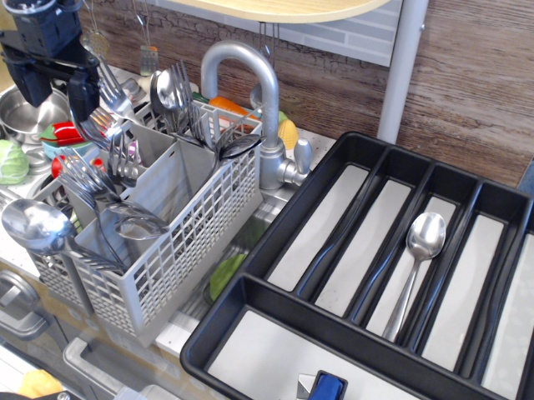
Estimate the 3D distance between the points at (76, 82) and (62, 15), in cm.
5.5
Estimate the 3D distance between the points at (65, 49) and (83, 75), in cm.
2.7
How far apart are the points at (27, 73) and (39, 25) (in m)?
0.07
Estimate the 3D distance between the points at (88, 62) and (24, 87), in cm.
8.2
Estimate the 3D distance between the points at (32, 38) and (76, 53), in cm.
3.4
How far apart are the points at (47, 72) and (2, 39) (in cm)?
4.3
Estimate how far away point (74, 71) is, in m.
0.43
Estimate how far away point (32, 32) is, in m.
0.41
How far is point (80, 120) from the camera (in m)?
0.47
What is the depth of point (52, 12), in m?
0.41
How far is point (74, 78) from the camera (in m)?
0.43
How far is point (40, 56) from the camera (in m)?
0.43
